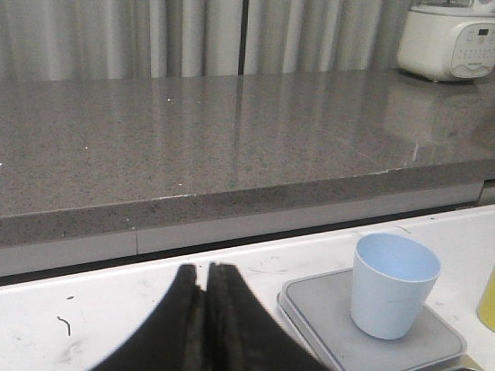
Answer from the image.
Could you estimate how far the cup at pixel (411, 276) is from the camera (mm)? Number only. 423
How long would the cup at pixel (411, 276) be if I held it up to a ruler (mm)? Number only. 101
